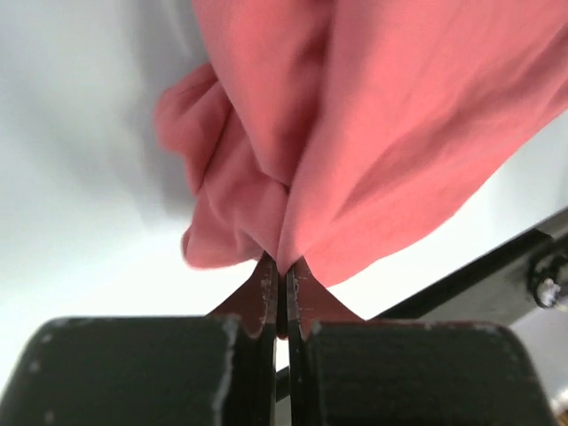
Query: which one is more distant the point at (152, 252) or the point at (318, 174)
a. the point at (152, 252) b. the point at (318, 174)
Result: a
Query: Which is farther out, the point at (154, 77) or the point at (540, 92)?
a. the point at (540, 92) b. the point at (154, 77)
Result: a
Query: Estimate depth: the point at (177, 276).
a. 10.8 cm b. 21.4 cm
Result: b
